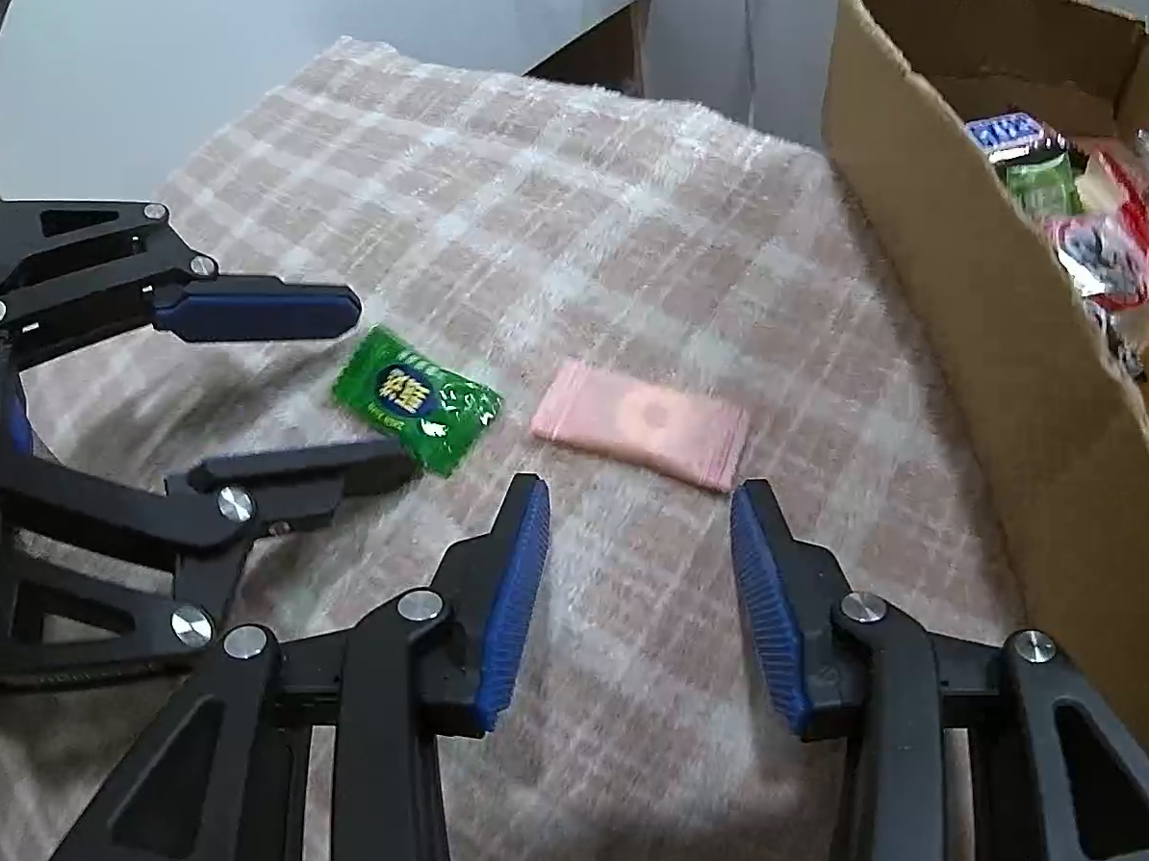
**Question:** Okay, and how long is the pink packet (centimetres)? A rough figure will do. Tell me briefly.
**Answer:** About 5 centimeters.

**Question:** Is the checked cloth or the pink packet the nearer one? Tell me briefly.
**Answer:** The pink packet, it seems.

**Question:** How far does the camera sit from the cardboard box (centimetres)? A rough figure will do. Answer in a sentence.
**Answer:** I'd say 11 centimeters.

